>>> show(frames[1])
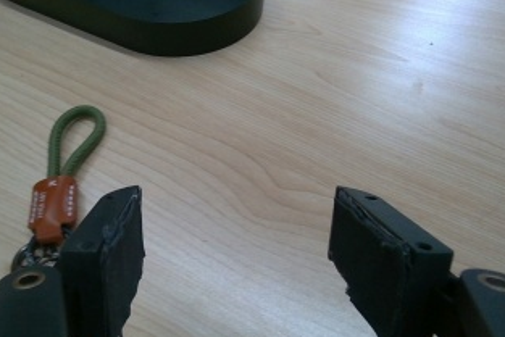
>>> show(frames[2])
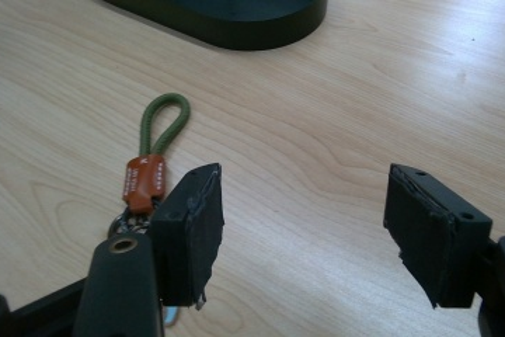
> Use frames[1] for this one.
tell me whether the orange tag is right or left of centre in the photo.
left
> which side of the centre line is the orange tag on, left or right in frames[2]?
left
